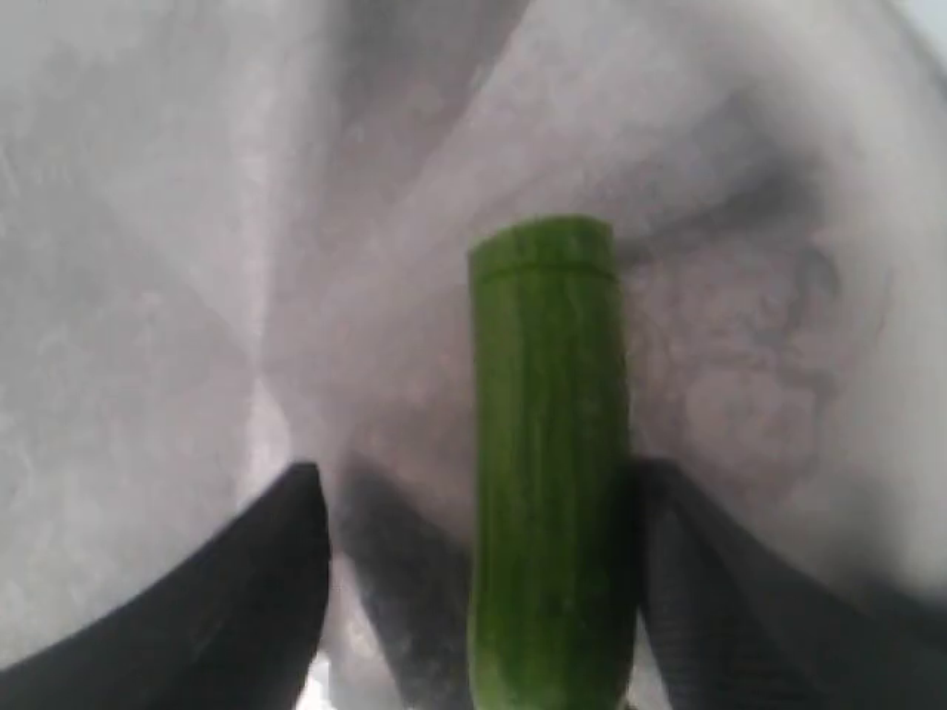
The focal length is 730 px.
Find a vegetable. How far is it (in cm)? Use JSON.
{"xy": [548, 474], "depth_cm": 10.9}
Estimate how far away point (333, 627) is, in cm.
12.3
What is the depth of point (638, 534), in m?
0.113
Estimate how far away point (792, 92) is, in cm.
12.8
